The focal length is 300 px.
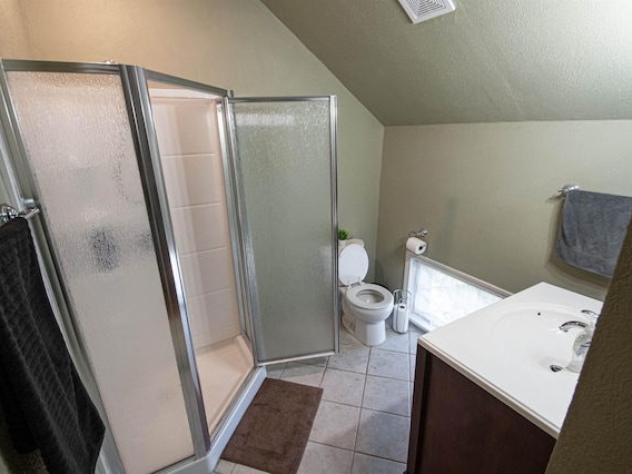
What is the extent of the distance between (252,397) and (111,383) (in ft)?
3.34

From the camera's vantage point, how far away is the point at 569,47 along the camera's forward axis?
3.93ft

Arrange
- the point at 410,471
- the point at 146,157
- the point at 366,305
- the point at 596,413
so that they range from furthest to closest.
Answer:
the point at 366,305, the point at 410,471, the point at 146,157, the point at 596,413

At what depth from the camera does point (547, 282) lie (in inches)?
68.2

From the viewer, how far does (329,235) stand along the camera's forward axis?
1.95 meters

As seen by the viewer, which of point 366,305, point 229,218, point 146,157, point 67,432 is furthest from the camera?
point 366,305

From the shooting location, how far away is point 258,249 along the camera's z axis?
192 cm

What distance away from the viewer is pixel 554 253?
5.46 feet

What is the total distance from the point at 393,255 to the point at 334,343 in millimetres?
1042

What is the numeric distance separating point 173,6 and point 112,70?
0.91 metres

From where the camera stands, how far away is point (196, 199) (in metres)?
2.01

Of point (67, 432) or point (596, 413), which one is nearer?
point (596, 413)

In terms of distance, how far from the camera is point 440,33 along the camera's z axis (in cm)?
143

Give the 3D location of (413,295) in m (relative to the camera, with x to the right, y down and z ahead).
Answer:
(0.89, 0.53, 2.72)

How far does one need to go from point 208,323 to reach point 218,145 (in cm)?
134

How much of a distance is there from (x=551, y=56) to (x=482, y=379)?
52.6 inches

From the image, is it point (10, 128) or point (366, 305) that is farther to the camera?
point (366, 305)

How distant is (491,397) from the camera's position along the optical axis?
99cm

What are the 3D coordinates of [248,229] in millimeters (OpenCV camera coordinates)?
(-429, -46, 1865)

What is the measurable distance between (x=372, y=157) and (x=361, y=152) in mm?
138

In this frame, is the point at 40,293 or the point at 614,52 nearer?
the point at 40,293

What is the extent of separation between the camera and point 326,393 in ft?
6.64

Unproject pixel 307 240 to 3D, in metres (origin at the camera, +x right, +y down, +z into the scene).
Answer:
(-0.06, 0.03, 1.95)
